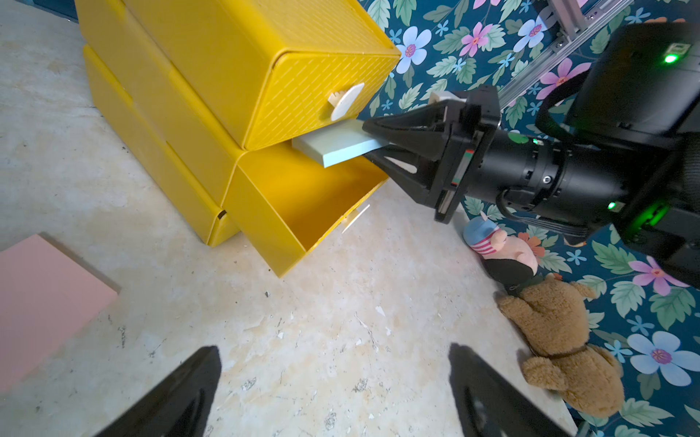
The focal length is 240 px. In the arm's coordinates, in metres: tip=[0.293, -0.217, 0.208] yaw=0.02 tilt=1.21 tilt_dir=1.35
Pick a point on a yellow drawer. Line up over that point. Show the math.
Yellow drawer: at (263, 56)
Spot straight below the gripper: (223, 398)
Offset right in the image: about -0.063 m, ignoring height (the point only appears right of the landing spot because of the viewpoint)
Offset up in the image: about 0.122 m
Image right, in the arm's axes = (cos(yaw), sin(yaw)) = (cos(0.02), sin(0.02)) = (1.000, 0.020)
Image up, in the arm's axes = (-sin(yaw), cos(yaw)) = (-0.020, 1.000)
Move = offset right * image right + offset up * image up = -0.063 * (1.000, 0.020) + 0.122 * (-0.020, 1.000) = (-0.065, 0.121) m
Target = tip + move = (0.293, -0.217) + (-0.065, 0.121) = (0.228, -0.096) m
Distance to move = sqrt((-0.065)^2 + 0.121^2) = 0.137 m
Already lined up (within 0.02 m)? 0.137 >= 0.02, so no
